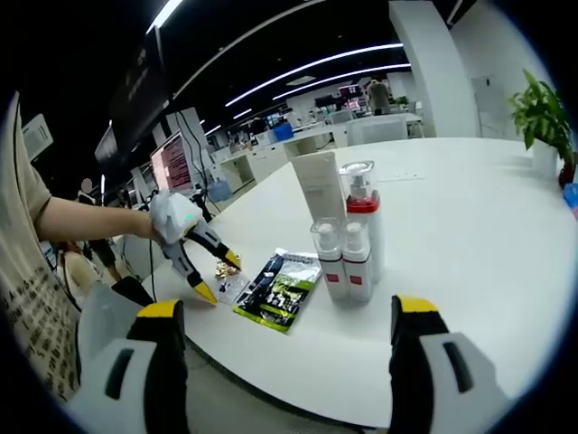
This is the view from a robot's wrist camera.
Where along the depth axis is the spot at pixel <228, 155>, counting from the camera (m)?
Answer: 3.594 metres
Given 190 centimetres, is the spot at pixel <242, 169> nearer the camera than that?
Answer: no
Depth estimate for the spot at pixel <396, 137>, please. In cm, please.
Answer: 96.8 centimetres
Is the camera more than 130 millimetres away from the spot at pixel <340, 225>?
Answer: yes
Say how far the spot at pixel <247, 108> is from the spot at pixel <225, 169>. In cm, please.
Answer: 275.4 centimetres
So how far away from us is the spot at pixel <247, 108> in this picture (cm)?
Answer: 504.0 centimetres
